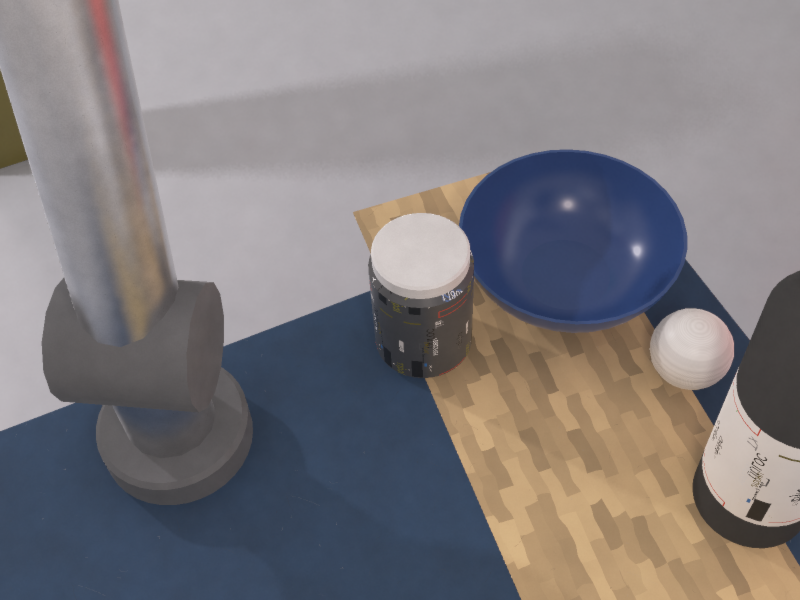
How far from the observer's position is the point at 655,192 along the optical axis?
3.030 ft

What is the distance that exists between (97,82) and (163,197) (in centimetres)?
138.1

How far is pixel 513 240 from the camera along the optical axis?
95.9 cm

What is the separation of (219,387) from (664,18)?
1634 mm

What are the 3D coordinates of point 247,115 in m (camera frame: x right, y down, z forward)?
(-0.300, -0.363, 2.047)

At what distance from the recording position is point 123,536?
0.81 meters

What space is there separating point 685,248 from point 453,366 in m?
0.22

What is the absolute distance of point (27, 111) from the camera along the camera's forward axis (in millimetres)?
581

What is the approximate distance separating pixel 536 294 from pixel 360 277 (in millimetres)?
892

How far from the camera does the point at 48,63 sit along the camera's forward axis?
0.56m

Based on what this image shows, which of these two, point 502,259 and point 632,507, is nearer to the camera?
point 632,507

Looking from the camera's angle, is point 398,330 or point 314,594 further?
point 398,330

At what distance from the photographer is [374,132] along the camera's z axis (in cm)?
200.6

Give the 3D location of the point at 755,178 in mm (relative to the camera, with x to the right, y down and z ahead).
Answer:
(648, -222, 1899)

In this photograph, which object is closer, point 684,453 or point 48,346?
point 48,346

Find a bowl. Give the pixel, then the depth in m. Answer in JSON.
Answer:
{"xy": [573, 239], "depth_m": 0.964}

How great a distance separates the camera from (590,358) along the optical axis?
89.2 centimetres

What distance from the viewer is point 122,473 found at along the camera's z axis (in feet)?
2.65
